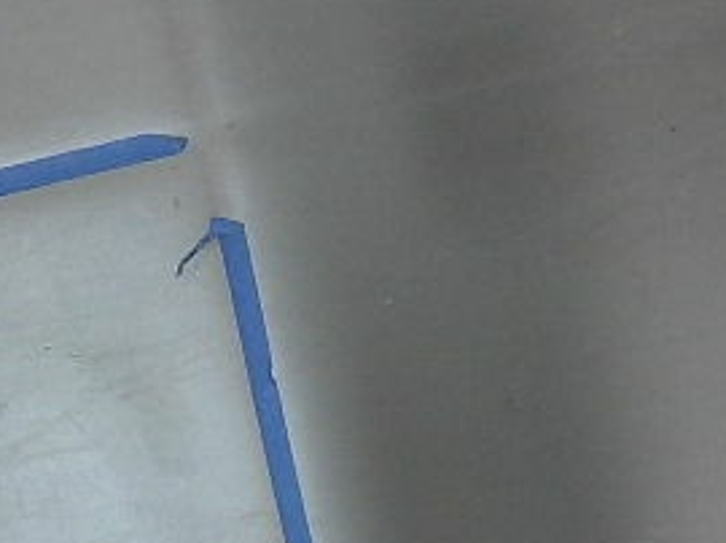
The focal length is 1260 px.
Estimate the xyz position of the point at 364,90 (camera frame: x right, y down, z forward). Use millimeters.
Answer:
(0, -64, 447)

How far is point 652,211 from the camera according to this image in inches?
18.03

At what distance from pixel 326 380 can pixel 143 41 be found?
5.43 inches

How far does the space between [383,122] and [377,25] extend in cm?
3.3

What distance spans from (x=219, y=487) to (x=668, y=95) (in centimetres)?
21.3

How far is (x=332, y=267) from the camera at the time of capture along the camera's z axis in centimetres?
45.5

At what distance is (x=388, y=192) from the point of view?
452 millimetres

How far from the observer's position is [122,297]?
1.482 ft

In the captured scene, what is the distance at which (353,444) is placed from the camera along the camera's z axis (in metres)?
0.46

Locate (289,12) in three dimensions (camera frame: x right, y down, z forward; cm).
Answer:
(-2.6, -9.0, 44.1)

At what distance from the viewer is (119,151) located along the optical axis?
0.45 metres

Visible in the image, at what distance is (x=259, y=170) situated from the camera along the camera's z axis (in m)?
0.45

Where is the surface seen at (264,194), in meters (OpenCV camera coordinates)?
(-0.035, -0.027, 0.450)

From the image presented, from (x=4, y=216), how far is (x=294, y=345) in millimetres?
115

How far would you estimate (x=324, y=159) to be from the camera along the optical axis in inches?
17.69

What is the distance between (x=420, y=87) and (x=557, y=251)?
7.6 centimetres

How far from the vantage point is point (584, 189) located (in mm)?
455

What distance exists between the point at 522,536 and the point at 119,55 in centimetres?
22.9
